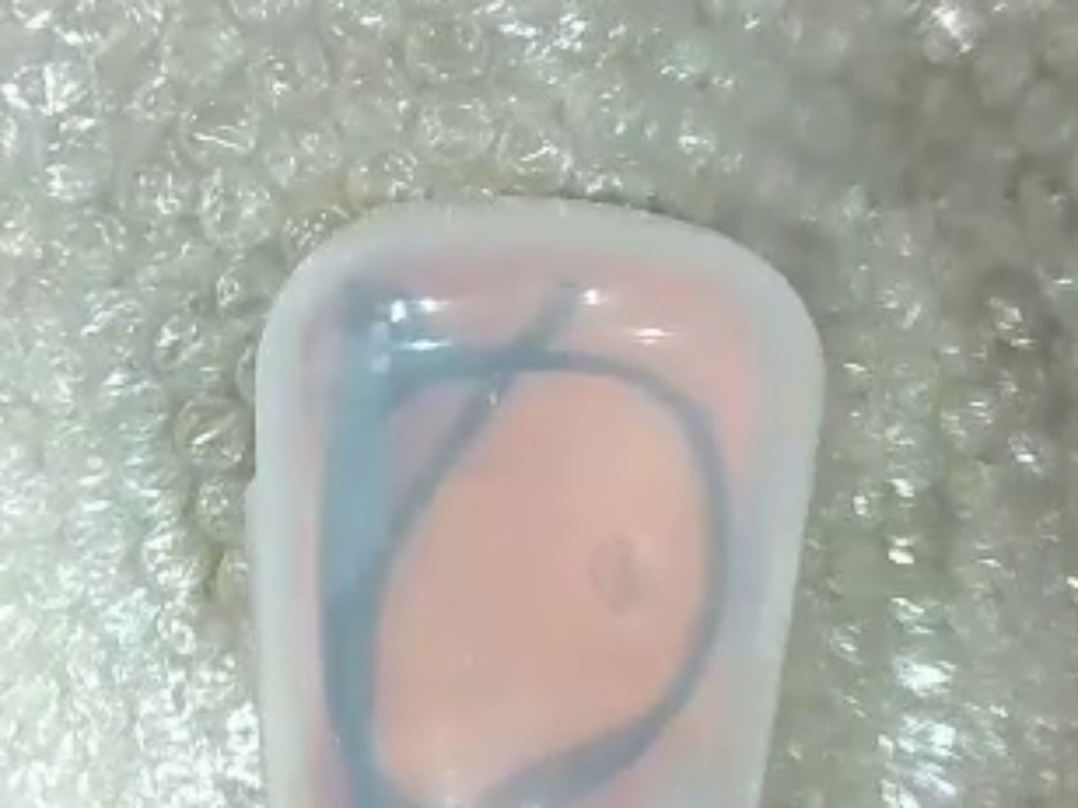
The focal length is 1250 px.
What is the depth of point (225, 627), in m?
0.155
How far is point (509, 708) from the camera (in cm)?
14.5
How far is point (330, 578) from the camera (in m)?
0.136
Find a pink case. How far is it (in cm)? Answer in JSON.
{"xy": [523, 708], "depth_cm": 14.5}
